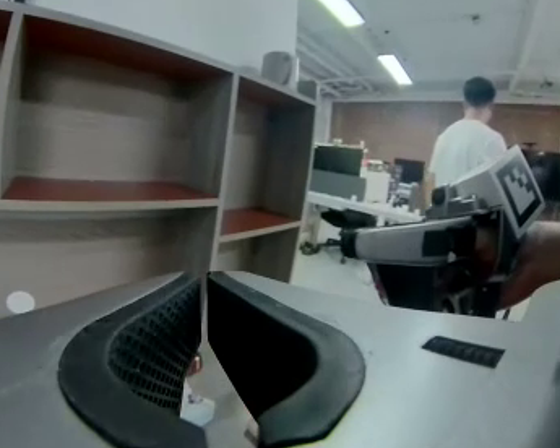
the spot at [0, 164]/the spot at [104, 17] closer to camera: the spot at [0, 164]
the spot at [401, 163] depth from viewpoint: 4.647 m
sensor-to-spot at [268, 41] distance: 0.530 m
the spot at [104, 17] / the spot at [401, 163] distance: 5.179 m
